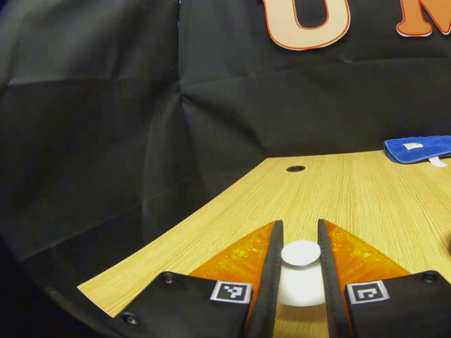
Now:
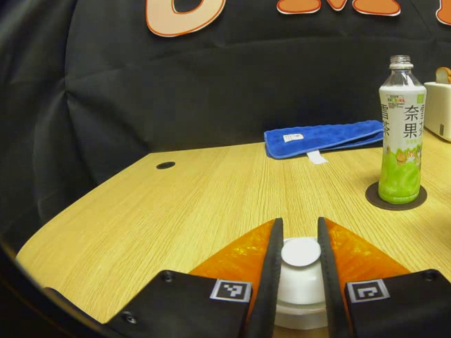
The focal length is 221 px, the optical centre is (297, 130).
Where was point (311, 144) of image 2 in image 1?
[431, 151]
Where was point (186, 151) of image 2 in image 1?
[307, 156]
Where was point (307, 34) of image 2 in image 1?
[423, 55]
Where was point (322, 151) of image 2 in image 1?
[441, 157]
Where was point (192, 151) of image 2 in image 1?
[314, 157]
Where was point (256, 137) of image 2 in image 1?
[374, 145]
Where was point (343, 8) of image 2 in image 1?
[449, 32]
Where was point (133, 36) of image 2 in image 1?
[254, 46]
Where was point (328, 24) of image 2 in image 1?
[438, 46]
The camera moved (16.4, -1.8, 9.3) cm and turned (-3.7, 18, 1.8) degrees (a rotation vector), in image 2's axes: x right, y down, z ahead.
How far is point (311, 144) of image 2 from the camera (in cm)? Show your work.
In image 1: (431, 151)
Lens distortion: too large to triangulate
Depth ≈ 56.8 cm
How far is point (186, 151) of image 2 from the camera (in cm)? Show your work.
In image 1: (307, 156)
Lens distortion: too large to triangulate
Depth ≈ 65.0 cm
